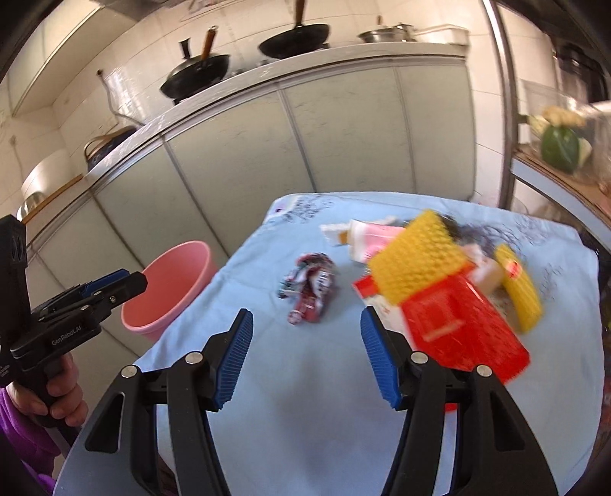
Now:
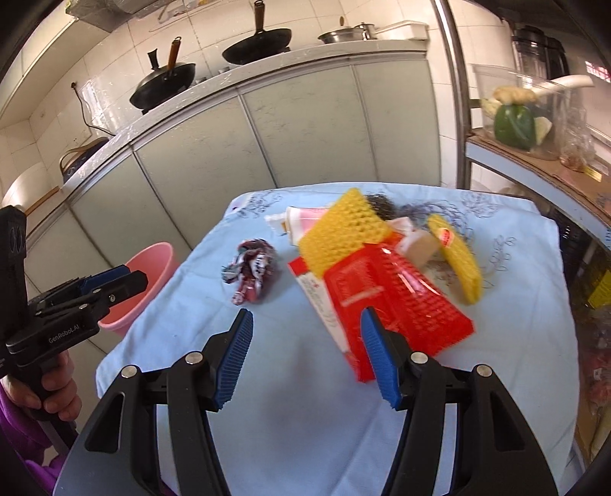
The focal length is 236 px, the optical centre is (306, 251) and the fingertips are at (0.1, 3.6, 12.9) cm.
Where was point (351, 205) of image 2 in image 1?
[427, 228]
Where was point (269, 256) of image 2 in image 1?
[331, 273]
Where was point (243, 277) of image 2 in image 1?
[301, 295]
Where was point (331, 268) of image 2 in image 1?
[409, 297]
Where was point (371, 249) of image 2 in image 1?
[452, 281]
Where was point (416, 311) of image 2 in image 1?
[488, 344]
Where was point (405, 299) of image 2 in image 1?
[480, 333]
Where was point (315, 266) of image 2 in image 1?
[388, 291]
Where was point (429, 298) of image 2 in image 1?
[498, 331]
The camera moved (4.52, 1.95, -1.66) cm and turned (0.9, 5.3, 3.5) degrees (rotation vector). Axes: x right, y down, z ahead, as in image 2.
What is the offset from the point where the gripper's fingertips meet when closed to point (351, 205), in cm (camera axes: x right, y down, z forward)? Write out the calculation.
Match in image 1: (427, 228)
Lens distortion: too large to triangulate
Depth ~ 20.9 cm
Right of the camera ~ 4.1 cm
Down from the camera ~ -4.2 cm
From the fingertips = (right, down, depth) - fingertips = (4.1, -4.2, 20.9) - (0.1, 3.6, 12.9) = (4.0, -7.8, 8.0) cm
Between the fingers? no
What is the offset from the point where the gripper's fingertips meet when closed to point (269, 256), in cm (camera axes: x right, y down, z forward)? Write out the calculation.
Match in image 1: (331, 273)
Lens distortion: small
With the camera's turn undone = (331, 273) rotated by (-0.9, -5.3, -3.5) degrees = (311, 276)
Disparity in x = 311 - 269 = 42 px
Pixels from centre = 311 - 306 = 5 px
Depth = (focal length * move right - pixels from centre * move ahead) / disparity = (236 * 4.52 - 5 * (-1.66)) / 42 = (1066.72 - (-8.3)) / 42 = 1075.02 / 42 = 25.6 cm
Right of the camera = (x - centre x) * depth / focal length = (269 - 306) * 25.6 / 236 = -4.0 cm
Down from the camera = (y - centre y) * depth / focal length = (256 - 251) * 25.6 / 236 = 0.5 cm
From the fingertips = (right, down, depth) - fingertips = (-4.0, 0.5, 25.6) - (0.1, 3.6, 12.9) = (-4.1, -3.1, 12.7) cm
Between the fingers? no
